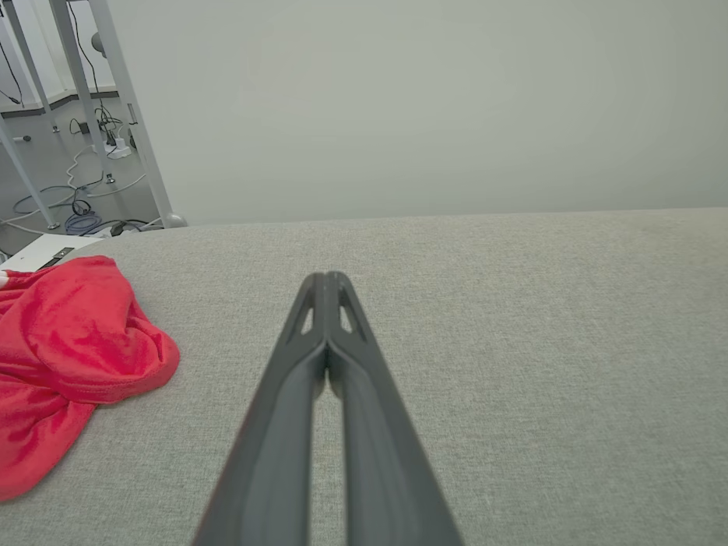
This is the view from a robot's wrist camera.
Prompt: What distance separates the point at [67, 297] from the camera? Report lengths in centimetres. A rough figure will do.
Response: 26 centimetres.

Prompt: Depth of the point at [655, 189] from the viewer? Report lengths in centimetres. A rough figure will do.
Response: 70 centimetres.

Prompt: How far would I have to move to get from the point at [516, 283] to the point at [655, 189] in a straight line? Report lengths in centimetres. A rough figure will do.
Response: 53 centimetres.

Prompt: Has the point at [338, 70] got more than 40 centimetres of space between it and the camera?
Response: Yes.

